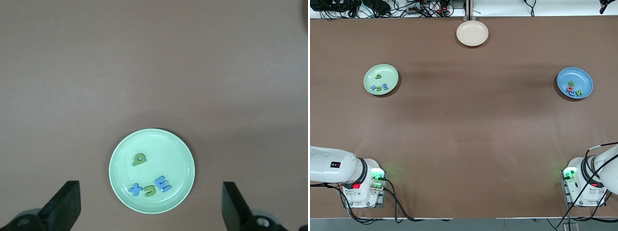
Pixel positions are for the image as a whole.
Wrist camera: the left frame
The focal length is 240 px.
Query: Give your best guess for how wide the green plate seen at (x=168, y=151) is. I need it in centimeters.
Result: ~20.1 centimeters
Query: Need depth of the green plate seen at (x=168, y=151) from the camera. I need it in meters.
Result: ~0.583 meters
